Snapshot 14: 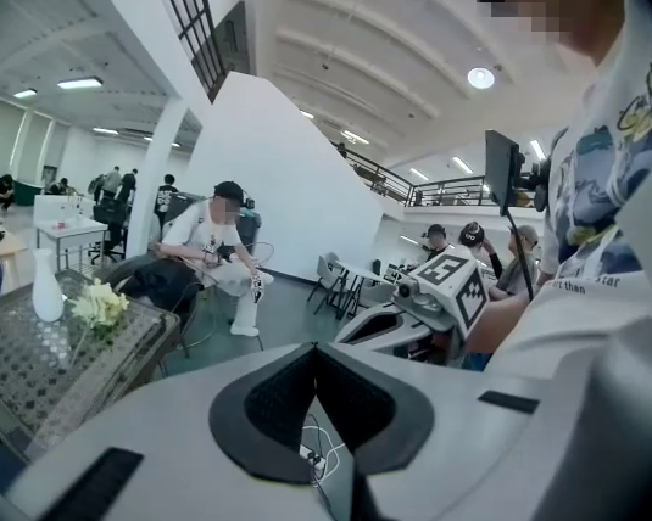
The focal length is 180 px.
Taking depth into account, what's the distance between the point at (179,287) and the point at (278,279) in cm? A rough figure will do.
around 263 centimeters
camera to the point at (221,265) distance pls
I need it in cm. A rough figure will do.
around 116 centimeters
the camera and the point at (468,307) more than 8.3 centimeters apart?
yes
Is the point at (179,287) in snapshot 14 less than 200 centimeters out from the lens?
yes
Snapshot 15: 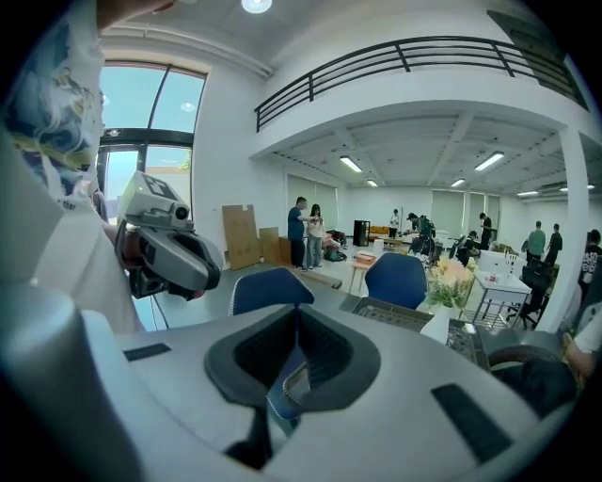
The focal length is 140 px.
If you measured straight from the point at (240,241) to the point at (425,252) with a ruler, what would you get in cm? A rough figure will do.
around 314 centimeters
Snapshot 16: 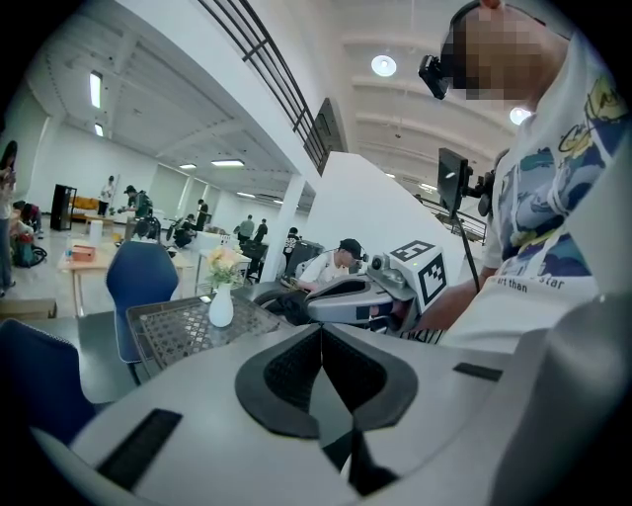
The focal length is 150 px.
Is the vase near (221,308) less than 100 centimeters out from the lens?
yes
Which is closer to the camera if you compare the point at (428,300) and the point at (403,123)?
the point at (428,300)
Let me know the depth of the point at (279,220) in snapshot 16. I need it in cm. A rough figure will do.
around 303 centimeters
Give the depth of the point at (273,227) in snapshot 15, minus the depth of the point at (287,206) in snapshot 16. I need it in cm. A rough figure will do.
72 centimeters
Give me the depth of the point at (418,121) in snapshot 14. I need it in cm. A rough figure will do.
around 495 centimeters
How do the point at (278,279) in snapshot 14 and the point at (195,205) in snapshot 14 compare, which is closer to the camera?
the point at (195,205) in snapshot 14
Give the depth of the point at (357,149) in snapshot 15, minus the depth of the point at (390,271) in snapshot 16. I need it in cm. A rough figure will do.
240 centimeters
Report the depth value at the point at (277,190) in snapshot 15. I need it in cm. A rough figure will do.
around 368 centimeters
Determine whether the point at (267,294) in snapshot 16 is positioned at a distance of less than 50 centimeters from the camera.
no
